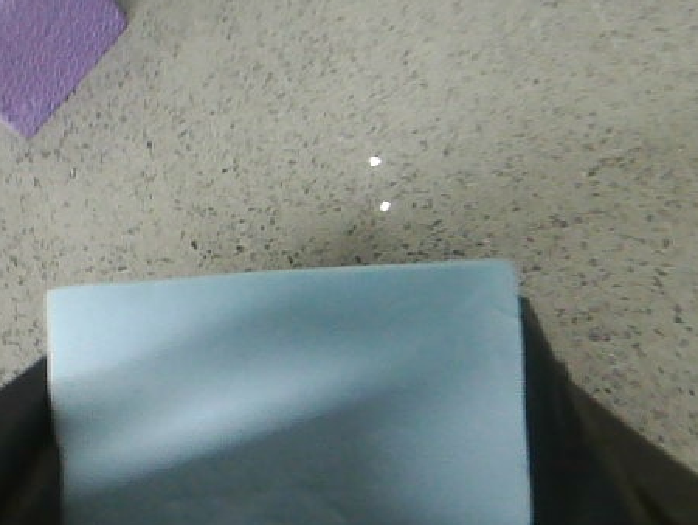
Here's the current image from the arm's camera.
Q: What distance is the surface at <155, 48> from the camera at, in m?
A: 0.287 meters
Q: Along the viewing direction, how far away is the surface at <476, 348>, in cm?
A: 9.6 centimeters
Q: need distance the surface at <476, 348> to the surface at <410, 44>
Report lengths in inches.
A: 8.4 inches
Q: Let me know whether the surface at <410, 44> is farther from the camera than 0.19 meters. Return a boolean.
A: true
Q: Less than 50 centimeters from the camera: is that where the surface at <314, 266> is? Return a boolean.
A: true
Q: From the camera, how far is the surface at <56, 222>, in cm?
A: 26.8 centimeters
